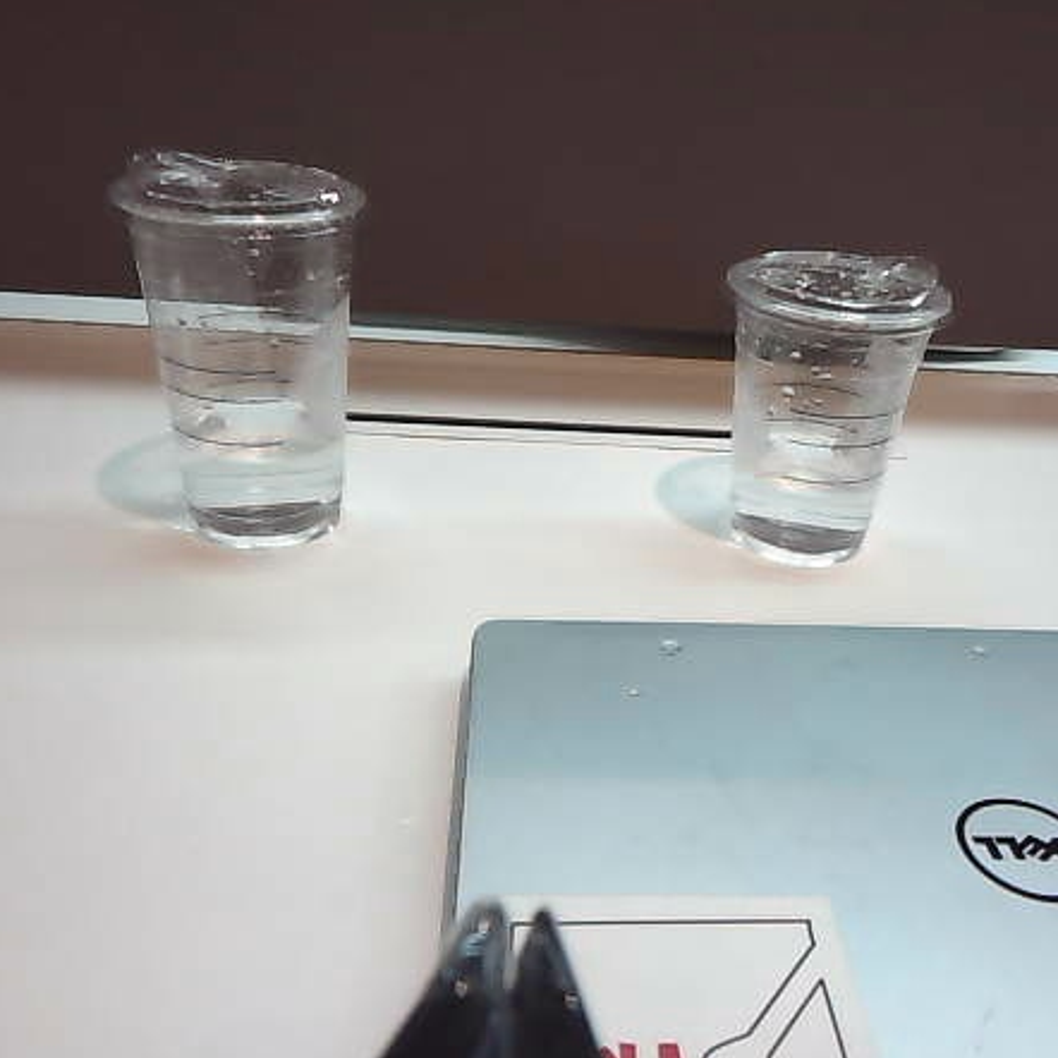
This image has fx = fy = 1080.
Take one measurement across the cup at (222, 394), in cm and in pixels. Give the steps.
Physical size ≈ 15.9 cm
Endpoints: (212, 537), (239, 160)
Apparent size = √((239 - 212)² + (537 - 160)²) = 378 px
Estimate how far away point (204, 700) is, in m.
0.379
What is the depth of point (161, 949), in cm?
28.6
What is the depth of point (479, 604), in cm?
44.7
